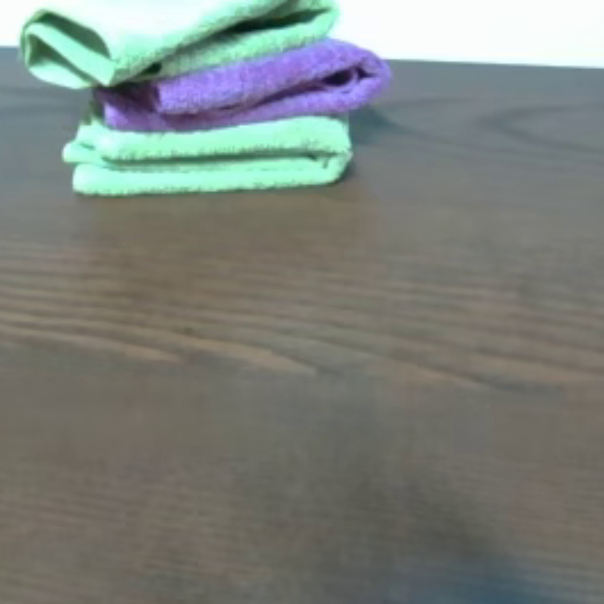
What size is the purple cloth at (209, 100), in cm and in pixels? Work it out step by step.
Actual span ~ 16.1 cm
Edge pixels: (106, 121), (385, 65)
Apparent span = sqrt((385 - 106)**2 + (121 - 65)**2) = 285 px
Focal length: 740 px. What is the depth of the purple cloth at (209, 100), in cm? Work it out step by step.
Distance from the camera = focal length * actual span / apparent span = 740 * 16.1 / 285 = 41.8 cm
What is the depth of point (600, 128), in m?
0.477
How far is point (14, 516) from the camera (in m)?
0.271
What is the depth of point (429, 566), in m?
0.252
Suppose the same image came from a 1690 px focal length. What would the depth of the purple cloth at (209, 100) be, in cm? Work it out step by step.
Distance from the camera = focal length * actual span / apparent span = 1690 * 16.1 / 285 = 95.5 cm
